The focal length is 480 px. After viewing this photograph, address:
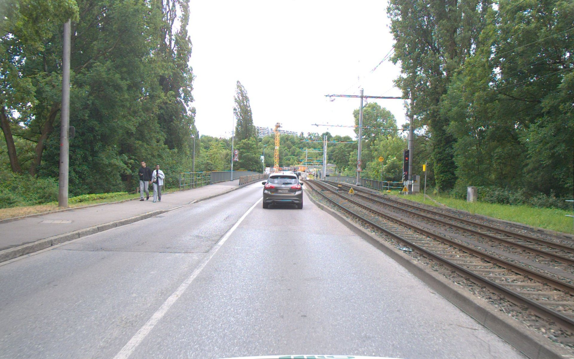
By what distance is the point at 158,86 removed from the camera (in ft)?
123

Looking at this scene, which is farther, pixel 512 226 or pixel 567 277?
pixel 512 226

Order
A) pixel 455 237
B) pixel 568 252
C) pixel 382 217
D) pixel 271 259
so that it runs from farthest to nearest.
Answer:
pixel 382 217 > pixel 455 237 > pixel 568 252 > pixel 271 259

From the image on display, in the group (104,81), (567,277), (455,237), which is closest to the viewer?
(567,277)

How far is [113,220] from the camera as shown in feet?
44.6

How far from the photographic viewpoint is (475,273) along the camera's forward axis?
889 centimetres

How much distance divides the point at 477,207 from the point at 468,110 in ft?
32.6

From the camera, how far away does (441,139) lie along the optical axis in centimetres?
3770

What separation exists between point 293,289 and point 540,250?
29.1 ft

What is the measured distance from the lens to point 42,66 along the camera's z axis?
28.4m

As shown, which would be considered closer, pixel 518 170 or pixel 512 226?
pixel 512 226

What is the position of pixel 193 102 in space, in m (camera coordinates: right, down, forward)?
(-9.22, -6.66, 45.32)

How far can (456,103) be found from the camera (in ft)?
111

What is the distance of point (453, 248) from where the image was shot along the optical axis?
1317cm

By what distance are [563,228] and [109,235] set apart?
1465 cm

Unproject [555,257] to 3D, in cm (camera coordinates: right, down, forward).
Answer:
(647, 188, 1184)

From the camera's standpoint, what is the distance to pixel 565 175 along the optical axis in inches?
974

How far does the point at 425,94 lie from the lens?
36.9 meters

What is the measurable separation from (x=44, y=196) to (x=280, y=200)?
40.0ft

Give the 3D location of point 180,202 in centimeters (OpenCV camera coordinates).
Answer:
(-532, 118, 2303)

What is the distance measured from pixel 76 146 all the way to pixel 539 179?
2597 cm

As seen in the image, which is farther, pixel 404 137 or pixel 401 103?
pixel 404 137

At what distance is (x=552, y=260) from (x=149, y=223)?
1101 cm
